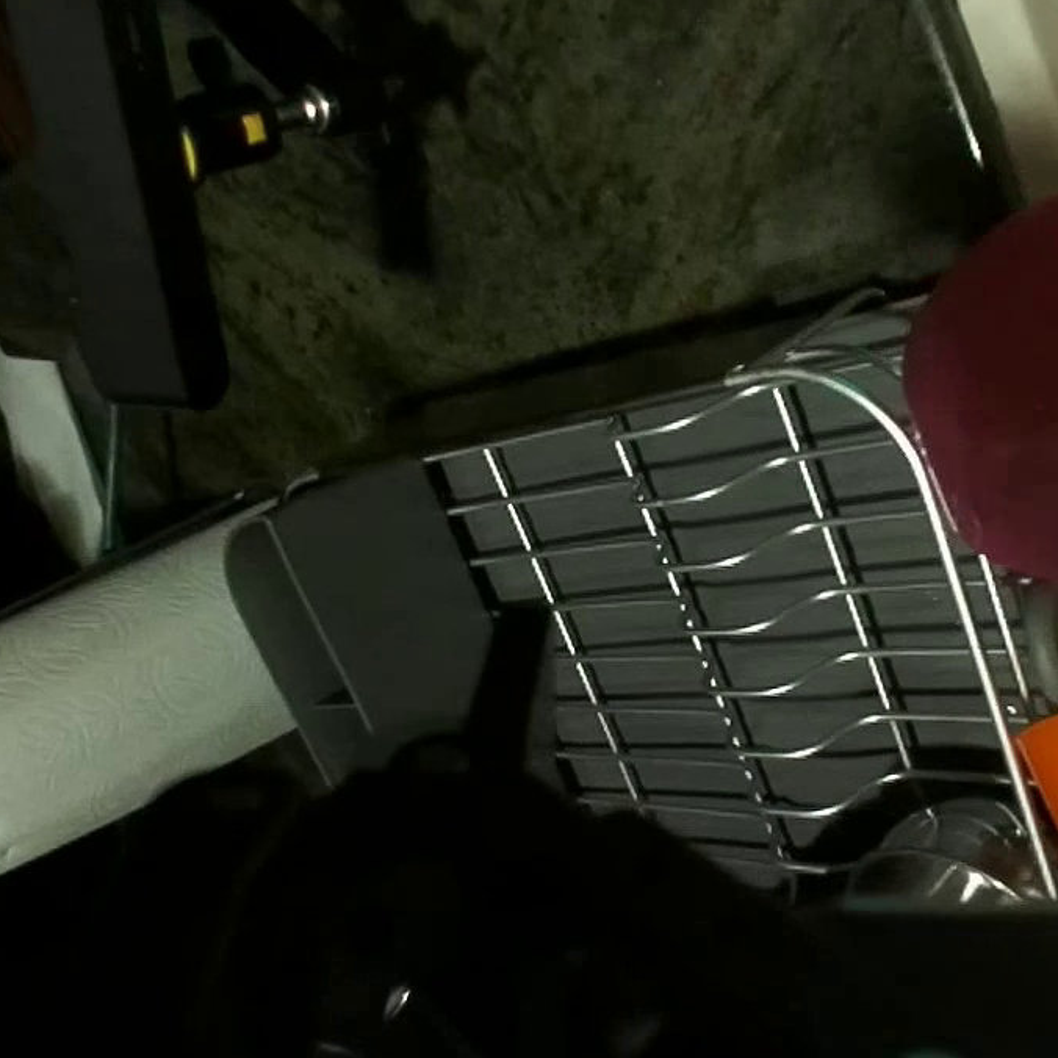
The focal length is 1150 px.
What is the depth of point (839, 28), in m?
0.43
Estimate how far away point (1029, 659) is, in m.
0.36
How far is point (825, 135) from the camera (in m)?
0.46
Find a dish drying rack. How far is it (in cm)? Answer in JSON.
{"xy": [795, 642], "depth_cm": 52.7}
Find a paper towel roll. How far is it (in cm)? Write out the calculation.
Position in the image: (100, 697)
Edge pixels: (29, 605), (126, 814)
Apparent size = √((126 − 29)² + (814 − 605)²) = 230 px
Actual size ≈ 13.7 cm
Distance from the camera = focal length × actual size / apparent size = 1150 × 13.7 / 230 = 68.5 cm
